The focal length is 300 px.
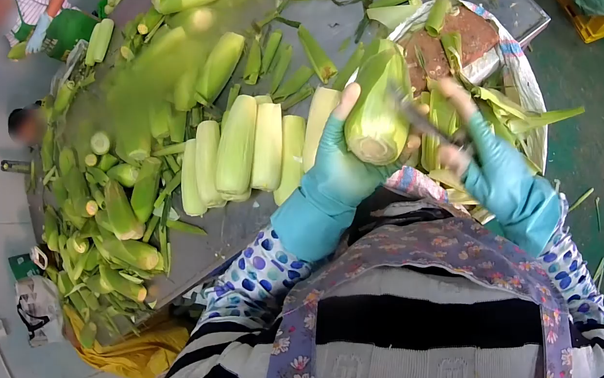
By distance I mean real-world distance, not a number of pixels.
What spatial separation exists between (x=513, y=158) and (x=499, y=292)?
17.2 centimetres

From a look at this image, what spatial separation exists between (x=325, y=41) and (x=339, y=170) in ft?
1.496

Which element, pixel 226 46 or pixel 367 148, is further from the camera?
pixel 226 46

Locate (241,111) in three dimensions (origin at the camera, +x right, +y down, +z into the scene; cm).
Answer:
(-11.9, -14.6, 55.4)

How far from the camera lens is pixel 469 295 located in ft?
0.586

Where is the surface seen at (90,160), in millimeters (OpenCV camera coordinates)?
(-728, -74, 831)

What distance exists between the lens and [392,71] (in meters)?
0.322

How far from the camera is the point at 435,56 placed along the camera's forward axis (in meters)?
0.502

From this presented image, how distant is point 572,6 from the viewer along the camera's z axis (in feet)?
3.162

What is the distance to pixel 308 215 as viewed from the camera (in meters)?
0.357

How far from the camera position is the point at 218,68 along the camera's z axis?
665mm

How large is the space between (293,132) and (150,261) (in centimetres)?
59.0

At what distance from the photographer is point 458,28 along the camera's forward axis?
479 millimetres

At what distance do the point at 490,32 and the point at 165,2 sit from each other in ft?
2.827

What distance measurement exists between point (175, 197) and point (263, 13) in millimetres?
562

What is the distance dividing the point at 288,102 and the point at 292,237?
15.34 inches

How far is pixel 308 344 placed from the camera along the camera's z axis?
18.2 cm

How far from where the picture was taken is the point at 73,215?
92.4cm

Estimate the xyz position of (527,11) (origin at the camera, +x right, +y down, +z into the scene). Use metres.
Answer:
(0.522, -0.412, 0.458)
